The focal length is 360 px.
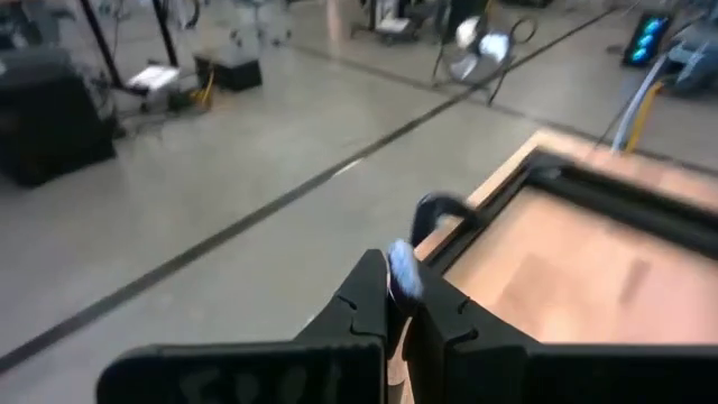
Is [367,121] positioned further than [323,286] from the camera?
Yes

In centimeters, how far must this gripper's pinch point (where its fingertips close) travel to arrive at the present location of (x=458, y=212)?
29.8

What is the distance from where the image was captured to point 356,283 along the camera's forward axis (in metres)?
0.082

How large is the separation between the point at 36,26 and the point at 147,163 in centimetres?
152.0

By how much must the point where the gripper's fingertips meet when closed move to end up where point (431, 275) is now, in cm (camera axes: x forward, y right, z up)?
(-2.0, 0.7, 0.2)

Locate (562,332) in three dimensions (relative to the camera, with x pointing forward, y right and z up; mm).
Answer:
(309, 172, -109)

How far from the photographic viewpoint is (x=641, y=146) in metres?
2.247

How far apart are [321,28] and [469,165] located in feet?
10.177

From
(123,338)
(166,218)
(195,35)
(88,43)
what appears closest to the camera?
(123,338)

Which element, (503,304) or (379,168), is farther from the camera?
(379,168)

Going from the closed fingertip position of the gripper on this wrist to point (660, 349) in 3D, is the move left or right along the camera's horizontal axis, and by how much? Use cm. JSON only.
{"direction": "right", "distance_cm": 2.1}

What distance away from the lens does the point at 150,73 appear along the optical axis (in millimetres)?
2786

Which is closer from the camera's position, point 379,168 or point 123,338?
point 123,338

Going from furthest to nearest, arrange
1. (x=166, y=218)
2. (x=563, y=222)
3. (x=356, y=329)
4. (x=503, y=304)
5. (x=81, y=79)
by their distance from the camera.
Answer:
(x=81, y=79) → (x=166, y=218) → (x=563, y=222) → (x=503, y=304) → (x=356, y=329)

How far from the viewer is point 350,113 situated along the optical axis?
8.435 feet

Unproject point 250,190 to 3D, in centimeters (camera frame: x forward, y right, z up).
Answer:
(187.5, -57.6, 7.8)

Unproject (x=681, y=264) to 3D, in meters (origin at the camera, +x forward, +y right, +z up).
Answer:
(0.370, 0.329, -0.061)

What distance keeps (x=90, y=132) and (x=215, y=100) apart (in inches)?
36.40

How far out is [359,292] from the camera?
7.8cm

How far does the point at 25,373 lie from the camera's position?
44.53 inches

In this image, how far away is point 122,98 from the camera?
8.986 ft

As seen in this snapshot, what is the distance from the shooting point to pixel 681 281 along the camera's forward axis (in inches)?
13.91

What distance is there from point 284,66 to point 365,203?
209.8 cm

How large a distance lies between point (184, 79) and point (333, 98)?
1.261 metres

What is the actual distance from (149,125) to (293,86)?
3.587ft

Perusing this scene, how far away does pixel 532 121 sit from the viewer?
97.25 inches

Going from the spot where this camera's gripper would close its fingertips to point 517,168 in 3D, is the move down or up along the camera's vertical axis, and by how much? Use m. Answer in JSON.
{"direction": "up", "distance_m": 0.067}
